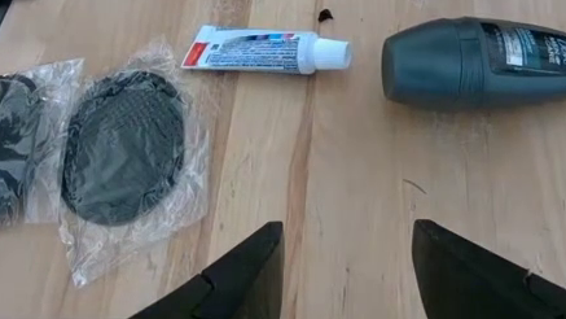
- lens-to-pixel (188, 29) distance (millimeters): 281
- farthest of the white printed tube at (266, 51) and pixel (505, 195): white printed tube at (266, 51)
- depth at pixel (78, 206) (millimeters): 234
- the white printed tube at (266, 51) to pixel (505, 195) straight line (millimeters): 150
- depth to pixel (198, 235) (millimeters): 220
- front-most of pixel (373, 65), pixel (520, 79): pixel (520, 79)
